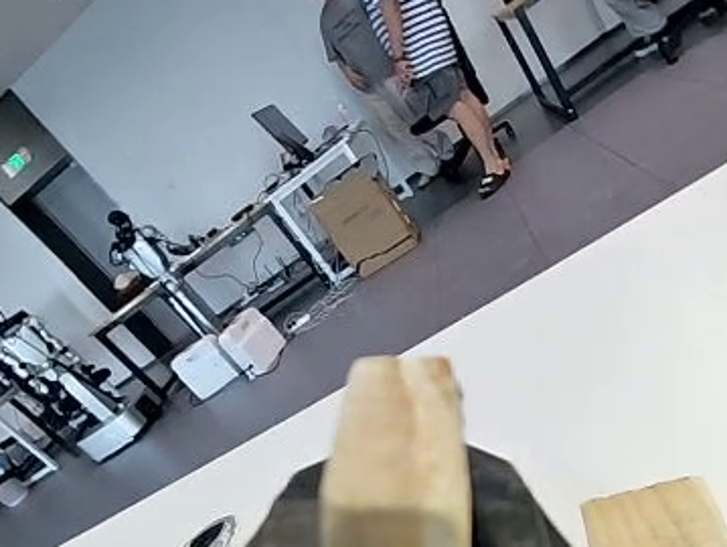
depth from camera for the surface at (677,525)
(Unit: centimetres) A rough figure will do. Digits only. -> 15
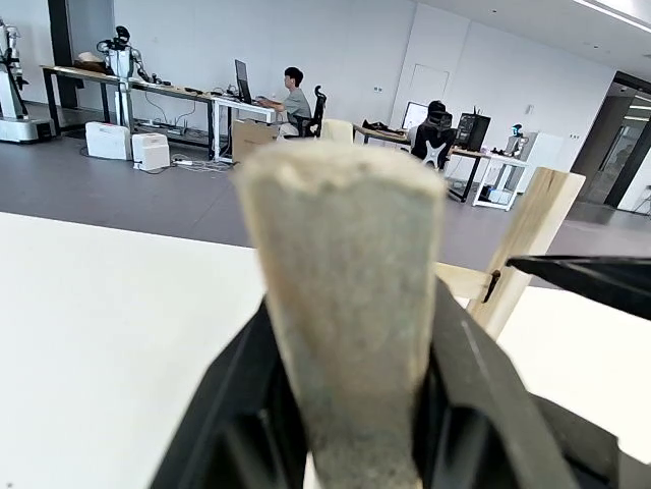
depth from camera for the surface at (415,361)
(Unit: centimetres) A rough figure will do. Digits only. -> 6
